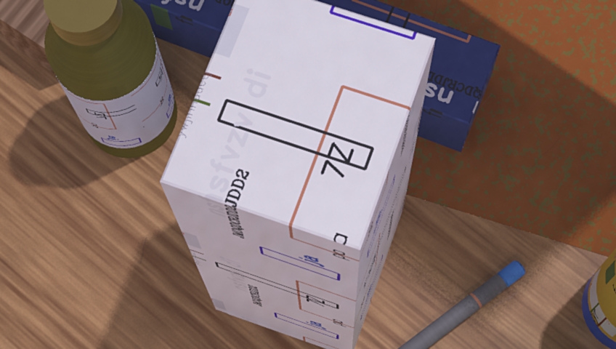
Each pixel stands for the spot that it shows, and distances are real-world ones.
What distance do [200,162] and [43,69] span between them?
0.840ft

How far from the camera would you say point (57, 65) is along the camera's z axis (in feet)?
1.714

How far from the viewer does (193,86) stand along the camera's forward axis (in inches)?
24.45

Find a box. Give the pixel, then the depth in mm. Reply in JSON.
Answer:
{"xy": [298, 163], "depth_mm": 395}

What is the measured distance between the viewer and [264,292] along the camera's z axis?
1.654ft

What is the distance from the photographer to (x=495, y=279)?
1.899 ft

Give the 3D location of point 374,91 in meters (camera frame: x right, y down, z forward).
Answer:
(0.022, -0.027, 0.402)

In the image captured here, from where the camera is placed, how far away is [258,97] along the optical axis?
40.2 centimetres

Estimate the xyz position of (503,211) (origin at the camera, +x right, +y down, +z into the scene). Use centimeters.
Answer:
(9.6, 1.8, 59.7)

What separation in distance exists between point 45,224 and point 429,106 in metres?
0.196

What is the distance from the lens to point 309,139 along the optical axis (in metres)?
0.397

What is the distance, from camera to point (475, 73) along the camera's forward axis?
57.6cm

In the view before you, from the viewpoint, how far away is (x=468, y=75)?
576mm

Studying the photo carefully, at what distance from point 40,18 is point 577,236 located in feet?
0.923

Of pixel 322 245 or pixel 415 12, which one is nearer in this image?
pixel 322 245

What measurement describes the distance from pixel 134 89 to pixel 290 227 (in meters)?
0.172

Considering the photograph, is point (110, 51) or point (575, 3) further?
point (575, 3)

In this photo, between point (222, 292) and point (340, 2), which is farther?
point (340, 2)
